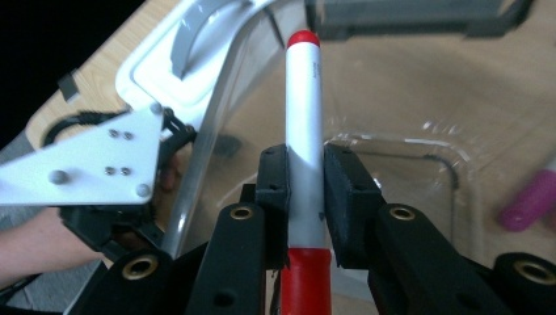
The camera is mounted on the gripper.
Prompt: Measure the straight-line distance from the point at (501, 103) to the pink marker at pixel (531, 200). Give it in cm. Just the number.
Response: 8.2

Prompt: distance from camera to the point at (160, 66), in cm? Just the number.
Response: 34.1

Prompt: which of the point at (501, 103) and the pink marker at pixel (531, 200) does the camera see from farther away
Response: point at (501, 103)

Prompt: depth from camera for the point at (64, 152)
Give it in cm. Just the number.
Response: 13.5

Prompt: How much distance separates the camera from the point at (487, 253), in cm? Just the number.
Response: 18.9

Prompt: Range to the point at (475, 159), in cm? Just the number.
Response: 21.2

